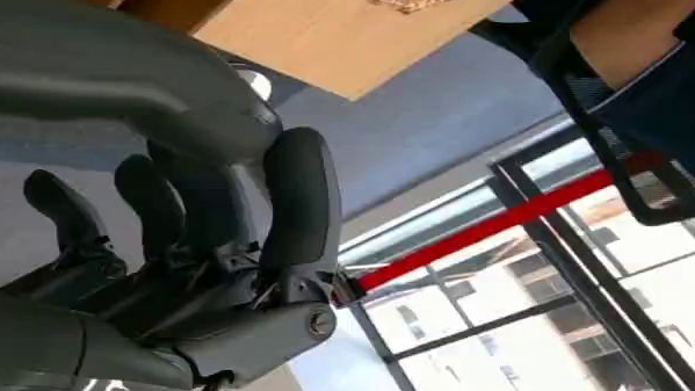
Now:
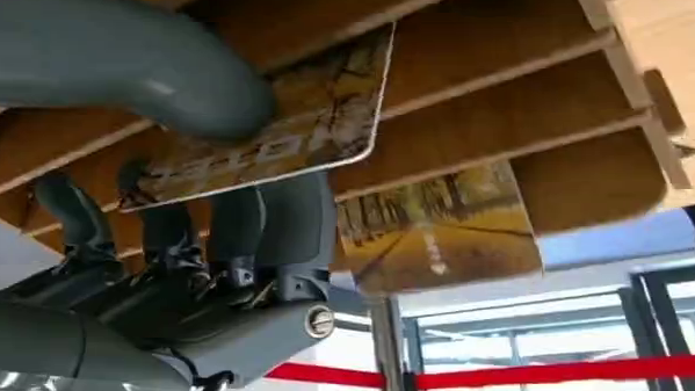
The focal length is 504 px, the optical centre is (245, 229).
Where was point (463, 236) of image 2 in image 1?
out of view
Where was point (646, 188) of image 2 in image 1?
out of view
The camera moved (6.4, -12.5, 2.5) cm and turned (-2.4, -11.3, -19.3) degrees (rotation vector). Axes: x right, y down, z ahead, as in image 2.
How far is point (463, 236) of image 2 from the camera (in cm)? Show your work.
Match in image 1: out of view, so can't triangulate
Depth by eye: about 16.7 cm
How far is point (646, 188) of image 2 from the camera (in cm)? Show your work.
Match in image 1: out of view, so can't triangulate
Depth by eye: about 14.4 cm
